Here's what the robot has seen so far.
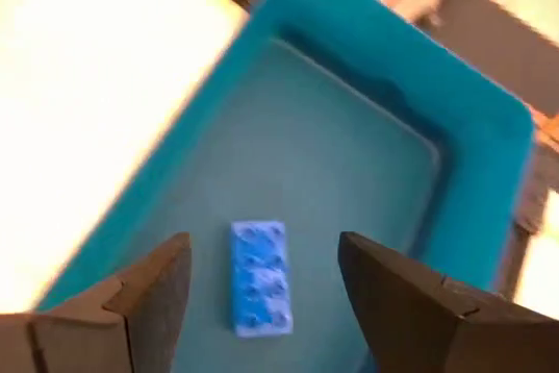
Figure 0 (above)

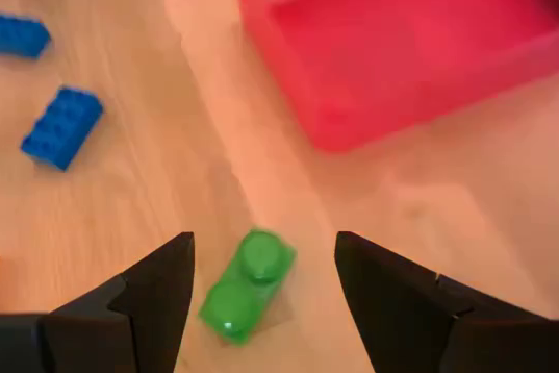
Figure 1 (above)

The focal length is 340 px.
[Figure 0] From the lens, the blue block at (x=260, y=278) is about 18.6cm away.
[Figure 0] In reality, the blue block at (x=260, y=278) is 3.1cm wide.
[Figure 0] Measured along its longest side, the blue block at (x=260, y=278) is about 6.3cm.
